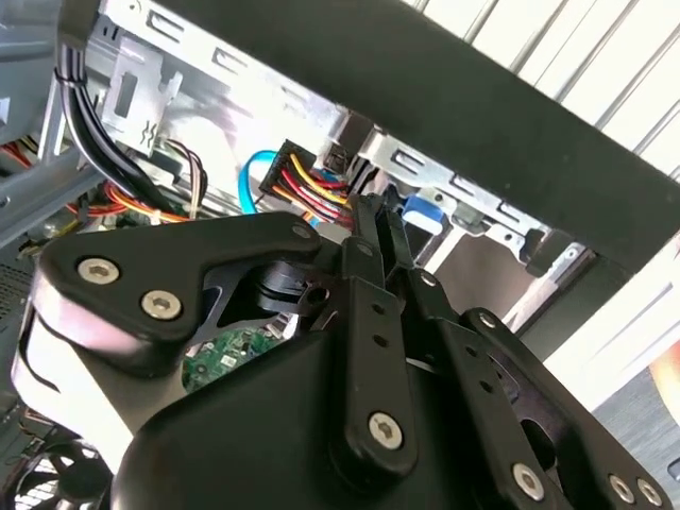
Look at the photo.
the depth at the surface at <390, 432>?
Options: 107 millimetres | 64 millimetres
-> 64 millimetres
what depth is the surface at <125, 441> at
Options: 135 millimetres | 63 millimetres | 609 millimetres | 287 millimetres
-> 63 millimetres
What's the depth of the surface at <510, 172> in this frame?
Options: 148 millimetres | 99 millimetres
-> 148 millimetres
